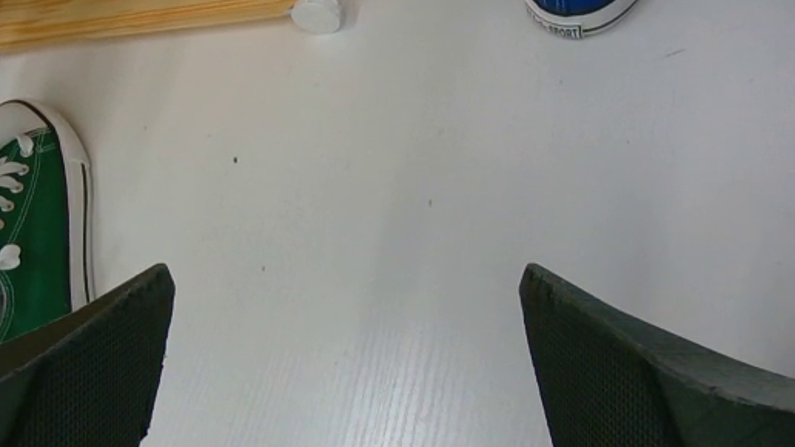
Nudging the green sneaker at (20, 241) so it sits nearer the image's vertical centre line means moving it which way, left or right?
[A] left
[B] right
-> B
If your gaze crosses the photo side to side and lands on the white round corner connector earlier than the green sneaker, which edge is it heading toward, left or right?
[A] right
[B] left
-> B
